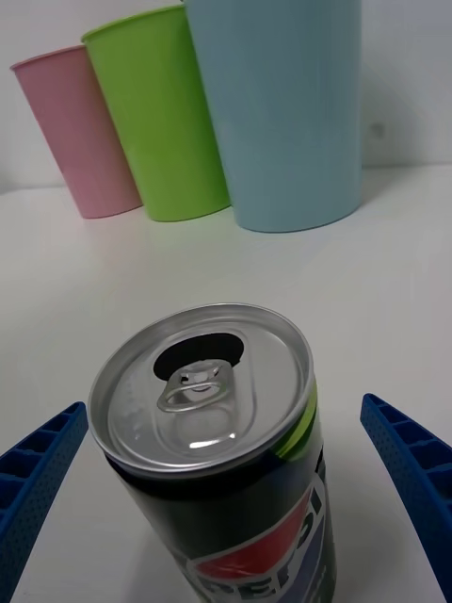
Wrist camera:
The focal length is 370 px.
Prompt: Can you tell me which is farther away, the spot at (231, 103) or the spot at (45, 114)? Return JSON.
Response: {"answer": "spot at (45, 114)"}

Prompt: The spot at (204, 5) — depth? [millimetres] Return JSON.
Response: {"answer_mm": 298}

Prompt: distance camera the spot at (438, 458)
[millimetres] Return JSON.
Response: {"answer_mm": 105}

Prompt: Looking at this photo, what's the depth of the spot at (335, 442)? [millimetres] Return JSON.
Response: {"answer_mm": 175}

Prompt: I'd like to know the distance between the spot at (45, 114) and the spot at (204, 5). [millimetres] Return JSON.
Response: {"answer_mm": 319}

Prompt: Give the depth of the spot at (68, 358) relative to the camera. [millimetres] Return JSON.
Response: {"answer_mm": 282}

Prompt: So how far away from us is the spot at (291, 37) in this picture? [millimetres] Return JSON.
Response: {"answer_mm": 291}

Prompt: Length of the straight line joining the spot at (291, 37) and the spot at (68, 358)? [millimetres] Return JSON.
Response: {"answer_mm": 307}

